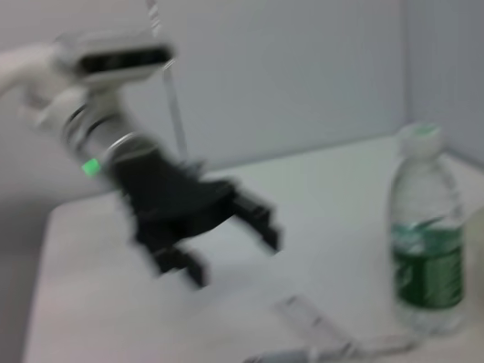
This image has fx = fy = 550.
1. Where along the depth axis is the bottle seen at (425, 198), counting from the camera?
about 42.7 centimeters
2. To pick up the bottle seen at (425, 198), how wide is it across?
about 5.5 centimeters
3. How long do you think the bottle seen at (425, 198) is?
about 18.1 centimeters
